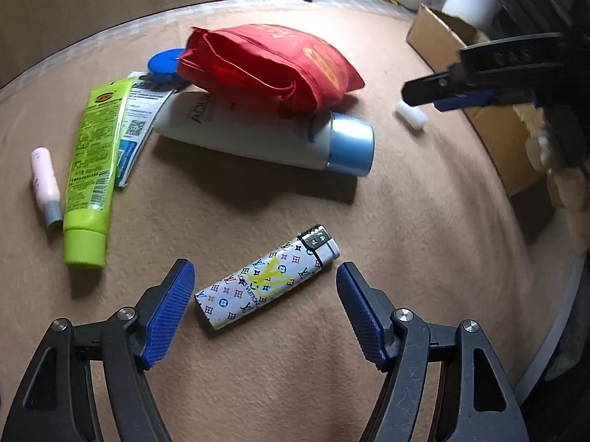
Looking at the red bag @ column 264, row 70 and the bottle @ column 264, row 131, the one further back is the bottle.
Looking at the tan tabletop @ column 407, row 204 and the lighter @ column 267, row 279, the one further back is the tan tabletop.
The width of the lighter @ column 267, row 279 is 23 millimetres.
